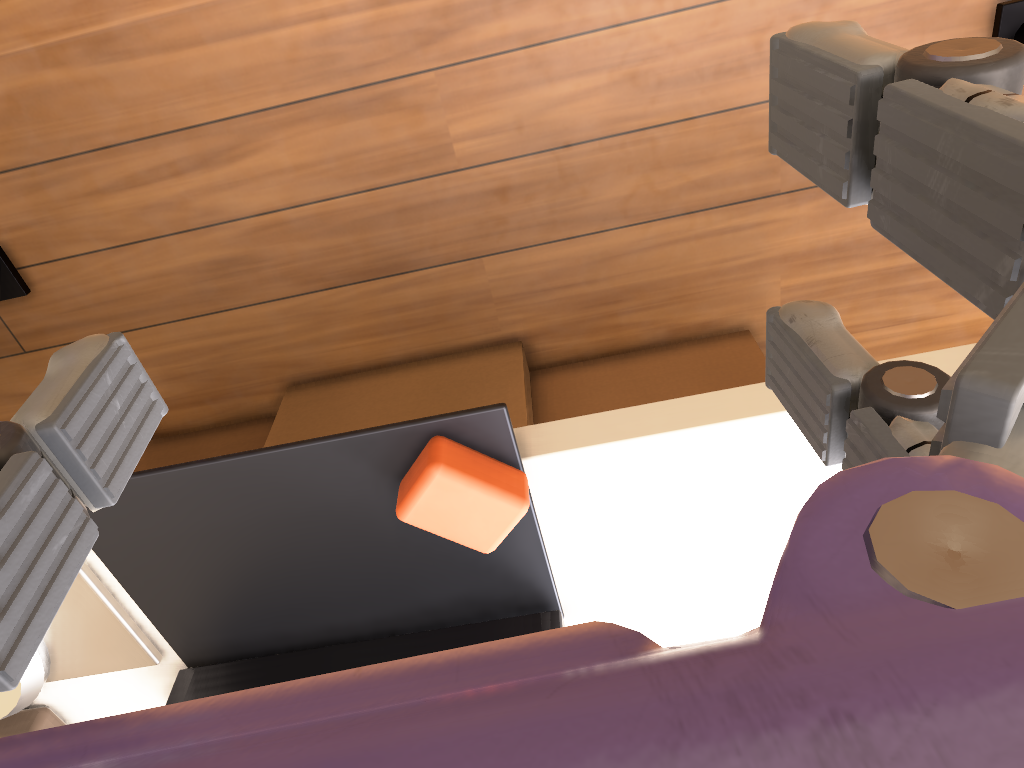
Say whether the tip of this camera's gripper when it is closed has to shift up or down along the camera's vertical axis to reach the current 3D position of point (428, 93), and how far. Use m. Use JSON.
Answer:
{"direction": "up", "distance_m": 0.382}

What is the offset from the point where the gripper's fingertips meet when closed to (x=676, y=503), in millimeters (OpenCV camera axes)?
(108, 86, 270)

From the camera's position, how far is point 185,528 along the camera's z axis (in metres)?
0.413

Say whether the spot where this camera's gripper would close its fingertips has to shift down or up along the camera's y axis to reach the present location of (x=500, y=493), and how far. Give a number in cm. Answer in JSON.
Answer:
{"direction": "down", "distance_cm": 7.2}

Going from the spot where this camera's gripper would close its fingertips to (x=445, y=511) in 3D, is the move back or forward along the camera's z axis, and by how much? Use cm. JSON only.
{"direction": "forward", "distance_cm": 22.3}

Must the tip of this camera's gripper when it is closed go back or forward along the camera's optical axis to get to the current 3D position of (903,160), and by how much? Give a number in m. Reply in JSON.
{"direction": "back", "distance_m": 0.056}

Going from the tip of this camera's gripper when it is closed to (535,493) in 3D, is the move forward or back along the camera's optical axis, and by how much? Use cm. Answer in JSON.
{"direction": "forward", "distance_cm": 26.2}

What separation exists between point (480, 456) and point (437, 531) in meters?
0.045

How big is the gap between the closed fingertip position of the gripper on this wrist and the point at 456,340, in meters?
1.072

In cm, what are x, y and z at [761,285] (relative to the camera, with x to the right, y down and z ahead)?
(40.6, -16.0, 116.8)

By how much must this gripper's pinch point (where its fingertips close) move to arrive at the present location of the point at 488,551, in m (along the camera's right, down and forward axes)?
(0.000, 0.107, 0.241)

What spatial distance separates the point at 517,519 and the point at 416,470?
5.8 centimetres

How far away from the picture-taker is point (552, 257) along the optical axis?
3.708 feet

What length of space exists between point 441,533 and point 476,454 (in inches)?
1.79

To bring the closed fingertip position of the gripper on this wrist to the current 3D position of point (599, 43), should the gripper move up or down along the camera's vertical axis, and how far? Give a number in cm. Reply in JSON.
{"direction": "up", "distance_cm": 43.6}

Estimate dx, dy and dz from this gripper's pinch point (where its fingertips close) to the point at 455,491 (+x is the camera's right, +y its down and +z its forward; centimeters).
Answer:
(-1.6, 7.0, 21.5)

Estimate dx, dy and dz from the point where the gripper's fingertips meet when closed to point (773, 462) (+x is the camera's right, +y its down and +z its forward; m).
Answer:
(0.158, 0.060, 0.254)

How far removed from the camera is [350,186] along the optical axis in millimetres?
1057

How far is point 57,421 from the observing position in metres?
0.119

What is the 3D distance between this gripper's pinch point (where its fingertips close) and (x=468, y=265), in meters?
1.005
